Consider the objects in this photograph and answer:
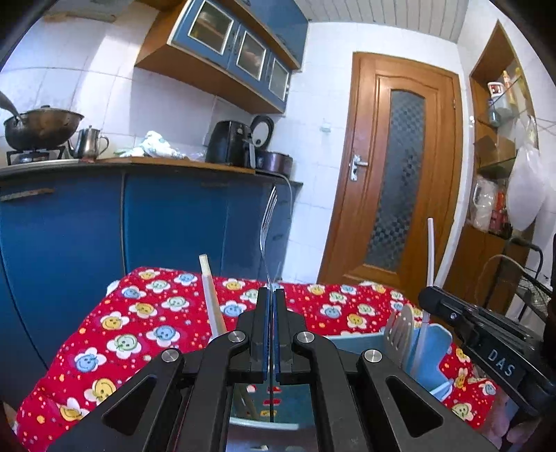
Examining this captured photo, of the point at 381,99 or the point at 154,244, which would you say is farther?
the point at 381,99

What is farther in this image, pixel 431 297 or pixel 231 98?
pixel 231 98

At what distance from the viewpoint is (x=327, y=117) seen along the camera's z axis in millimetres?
1335

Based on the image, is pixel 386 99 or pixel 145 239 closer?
pixel 145 239

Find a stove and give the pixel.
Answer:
(36, 157)

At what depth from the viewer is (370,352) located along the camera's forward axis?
6.5 centimetres

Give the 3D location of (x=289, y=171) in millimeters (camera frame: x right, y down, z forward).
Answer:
(114, -468, 1447)

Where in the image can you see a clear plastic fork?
[264,234]

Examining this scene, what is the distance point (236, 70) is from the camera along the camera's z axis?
87.3 cm

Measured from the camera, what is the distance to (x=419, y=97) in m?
0.991

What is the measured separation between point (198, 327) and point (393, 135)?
59.21 inches

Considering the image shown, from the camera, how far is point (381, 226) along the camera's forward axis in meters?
1.310

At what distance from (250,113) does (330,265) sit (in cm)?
134.0

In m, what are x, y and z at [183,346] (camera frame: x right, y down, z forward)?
(-0.103, 0.124, 0.209)

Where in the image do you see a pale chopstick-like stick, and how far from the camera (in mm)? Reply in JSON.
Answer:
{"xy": [212, 296], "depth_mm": 105}

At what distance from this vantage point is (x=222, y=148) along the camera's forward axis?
3.529 ft

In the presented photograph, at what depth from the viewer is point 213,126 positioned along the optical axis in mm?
1261

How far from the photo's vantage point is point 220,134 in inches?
42.30

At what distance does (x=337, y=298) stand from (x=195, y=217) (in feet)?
1.864

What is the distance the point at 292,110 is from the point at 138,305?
64.38 inches
